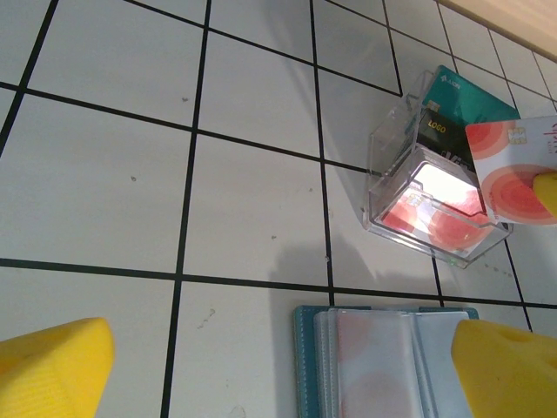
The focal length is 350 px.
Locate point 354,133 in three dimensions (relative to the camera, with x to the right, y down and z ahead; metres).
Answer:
(0.067, -0.067, 0.297)

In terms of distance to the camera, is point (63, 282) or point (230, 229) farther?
point (230, 229)

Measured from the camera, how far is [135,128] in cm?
21.6

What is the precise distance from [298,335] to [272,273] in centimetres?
4.1

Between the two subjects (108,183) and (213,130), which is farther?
(213,130)

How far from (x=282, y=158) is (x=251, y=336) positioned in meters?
0.126

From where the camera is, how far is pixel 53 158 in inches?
7.46

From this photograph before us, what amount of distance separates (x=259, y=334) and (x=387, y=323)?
0.082 m

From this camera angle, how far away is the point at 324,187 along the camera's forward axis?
0.261 m

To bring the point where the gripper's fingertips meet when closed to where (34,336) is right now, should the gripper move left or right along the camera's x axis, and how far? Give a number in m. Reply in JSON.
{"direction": "left", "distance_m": 0.057}

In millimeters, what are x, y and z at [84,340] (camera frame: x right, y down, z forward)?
(-46, 31, 82)

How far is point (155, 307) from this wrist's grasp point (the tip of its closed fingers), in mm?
112

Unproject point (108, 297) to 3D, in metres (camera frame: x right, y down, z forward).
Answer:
(-0.086, 0.044, 0.175)

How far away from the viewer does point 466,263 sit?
283 mm

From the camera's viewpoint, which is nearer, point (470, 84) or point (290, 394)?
point (290, 394)

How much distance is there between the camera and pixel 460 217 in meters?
0.256

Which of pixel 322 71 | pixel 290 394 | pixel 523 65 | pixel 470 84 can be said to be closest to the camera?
pixel 290 394

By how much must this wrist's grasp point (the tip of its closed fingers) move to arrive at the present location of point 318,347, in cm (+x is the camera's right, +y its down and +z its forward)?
(2.3, 4.5, 10.7)

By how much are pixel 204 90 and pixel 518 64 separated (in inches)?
19.23

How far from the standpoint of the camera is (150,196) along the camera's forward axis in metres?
0.204

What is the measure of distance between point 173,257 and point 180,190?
4.3 centimetres

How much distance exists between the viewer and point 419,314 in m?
0.240

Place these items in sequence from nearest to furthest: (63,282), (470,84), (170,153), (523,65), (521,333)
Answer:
(521,333), (63,282), (170,153), (470,84), (523,65)

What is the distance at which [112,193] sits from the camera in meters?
0.196

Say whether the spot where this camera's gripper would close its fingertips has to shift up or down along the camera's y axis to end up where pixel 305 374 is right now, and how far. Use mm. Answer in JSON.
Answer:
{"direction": "down", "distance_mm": 59}

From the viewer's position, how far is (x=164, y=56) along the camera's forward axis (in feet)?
0.809
